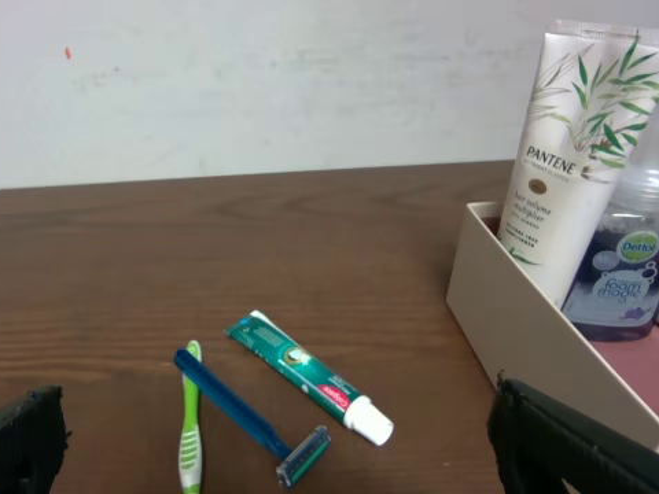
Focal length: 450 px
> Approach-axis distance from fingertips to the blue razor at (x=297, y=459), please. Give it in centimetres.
It's 9.9 cm.
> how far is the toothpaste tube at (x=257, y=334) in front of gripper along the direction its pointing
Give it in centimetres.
19.8 cm from the fingertips.
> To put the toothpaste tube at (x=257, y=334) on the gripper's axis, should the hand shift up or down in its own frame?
You'd move down.
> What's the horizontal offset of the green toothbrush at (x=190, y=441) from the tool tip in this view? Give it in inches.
Just about 1.8 in left.
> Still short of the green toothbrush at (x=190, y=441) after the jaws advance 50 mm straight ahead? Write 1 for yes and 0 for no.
1
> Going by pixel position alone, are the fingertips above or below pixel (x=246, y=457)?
In the camera image, the fingertips are above pixel (x=246, y=457).
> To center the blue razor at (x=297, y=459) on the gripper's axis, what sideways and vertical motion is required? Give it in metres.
Move 0.017 m right and 0.142 m down.
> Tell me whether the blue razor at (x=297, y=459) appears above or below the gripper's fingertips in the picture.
In the picture, the blue razor at (x=297, y=459) is below the gripper's fingertips.
